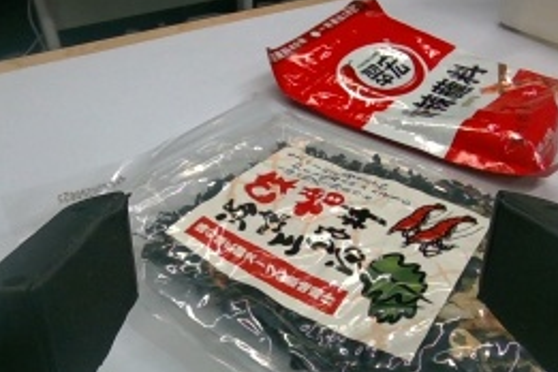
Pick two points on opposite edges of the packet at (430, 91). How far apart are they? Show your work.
True size ≈ 20.9 cm
Edge pixels: (297, 37), (556, 143)
Size in the image = √((556 − 297)² + (143 − 37)²) = 280 px
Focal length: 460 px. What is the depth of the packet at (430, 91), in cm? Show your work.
Depth = focal length × true size / size in the image = 460 × 20.9 / 280 = 34.3 cm
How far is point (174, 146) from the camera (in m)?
0.281
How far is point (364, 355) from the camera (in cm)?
16.4
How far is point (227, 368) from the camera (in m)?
0.174
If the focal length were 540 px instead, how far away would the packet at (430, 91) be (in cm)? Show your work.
Depth = focal length × true size / size in the image = 540 × 20.9 / 280 = 40.3 cm
